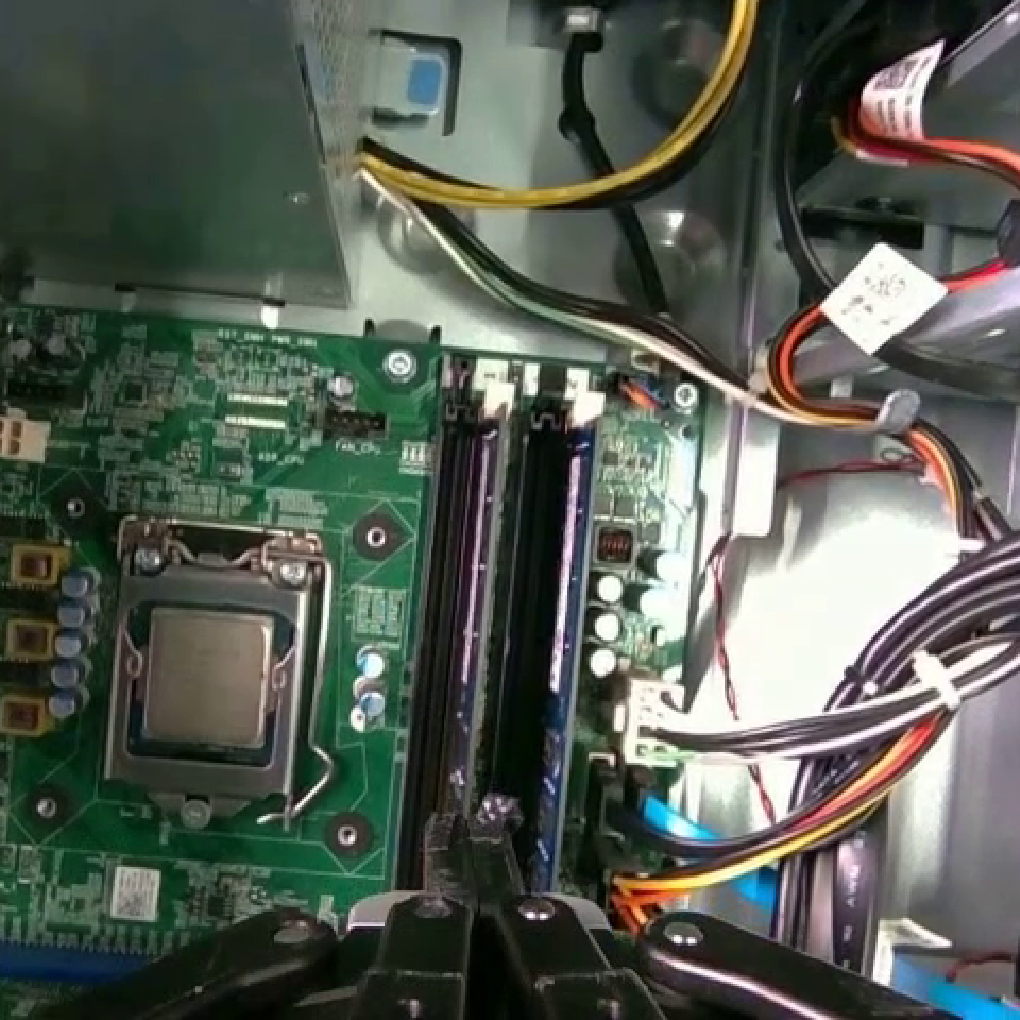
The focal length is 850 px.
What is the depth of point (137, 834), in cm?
21.0
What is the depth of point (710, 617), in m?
0.225
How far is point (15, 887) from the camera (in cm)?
20.9
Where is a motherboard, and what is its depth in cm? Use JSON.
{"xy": [143, 617], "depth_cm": 20.5}
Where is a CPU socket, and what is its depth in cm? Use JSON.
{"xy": [222, 610], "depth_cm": 20.6}
